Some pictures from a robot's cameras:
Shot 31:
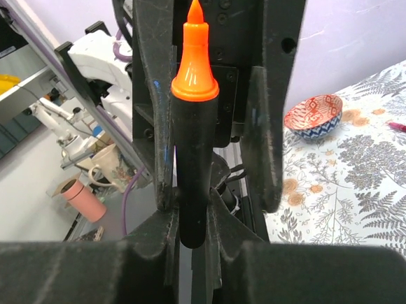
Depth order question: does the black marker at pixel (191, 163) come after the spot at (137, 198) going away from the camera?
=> no
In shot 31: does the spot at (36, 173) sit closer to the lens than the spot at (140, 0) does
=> no
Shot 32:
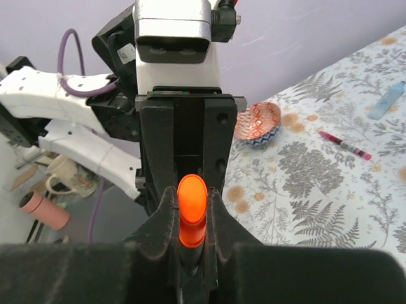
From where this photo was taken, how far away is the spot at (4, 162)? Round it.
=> 244 centimeters or so.
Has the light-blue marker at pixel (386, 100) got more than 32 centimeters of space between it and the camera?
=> yes
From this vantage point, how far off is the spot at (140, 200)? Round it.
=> Approximately 49 centimeters.
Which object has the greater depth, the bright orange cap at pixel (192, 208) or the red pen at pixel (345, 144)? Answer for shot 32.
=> the red pen
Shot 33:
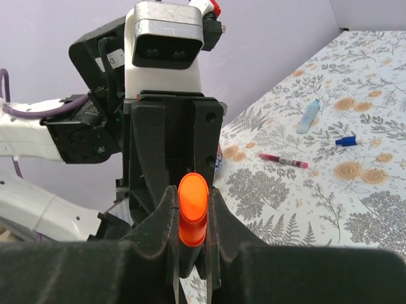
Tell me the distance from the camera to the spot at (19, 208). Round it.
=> Depth: 40 centimeters.
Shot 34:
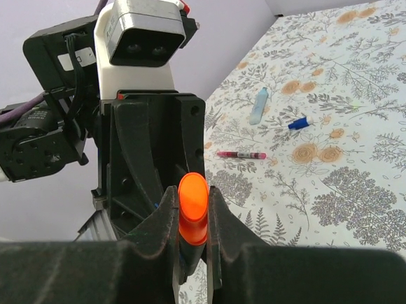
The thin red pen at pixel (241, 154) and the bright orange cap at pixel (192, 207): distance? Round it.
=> Roughly 40 centimeters in a straight line.
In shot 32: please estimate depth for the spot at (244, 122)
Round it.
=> Roughly 66 centimeters from the viewpoint.
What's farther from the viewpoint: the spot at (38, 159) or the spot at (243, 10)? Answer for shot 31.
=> The spot at (38, 159) is further.
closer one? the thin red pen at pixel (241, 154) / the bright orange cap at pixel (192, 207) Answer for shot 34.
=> The bright orange cap is in front.
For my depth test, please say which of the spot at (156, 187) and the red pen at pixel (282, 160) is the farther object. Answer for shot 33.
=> the red pen at pixel (282, 160)
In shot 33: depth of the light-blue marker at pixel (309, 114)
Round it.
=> Maybe 58 centimeters.
